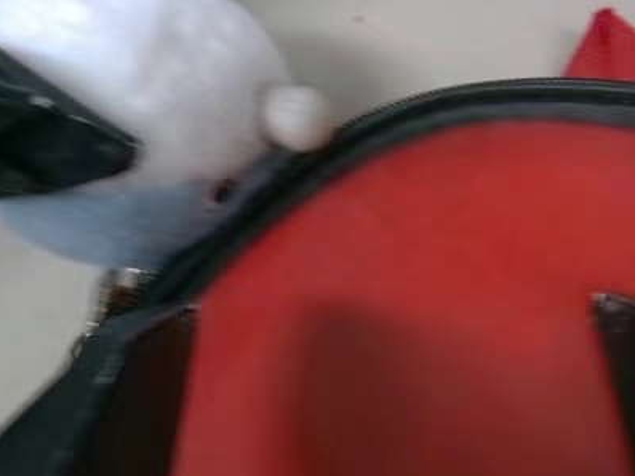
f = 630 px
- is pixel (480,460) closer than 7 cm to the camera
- Nope.
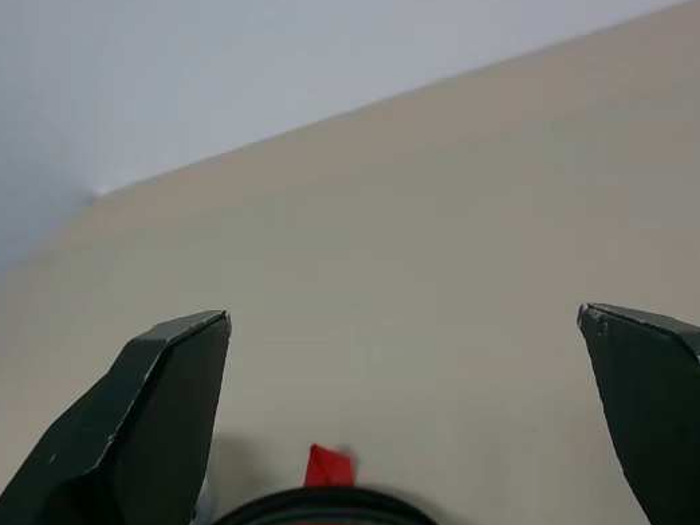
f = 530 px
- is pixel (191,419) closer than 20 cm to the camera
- Yep.
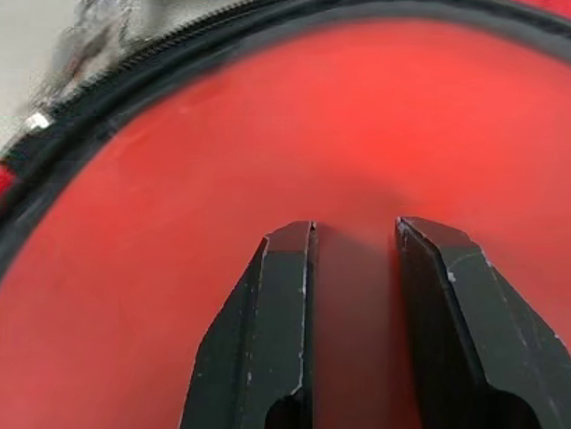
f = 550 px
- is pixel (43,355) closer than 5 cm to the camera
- Nope.
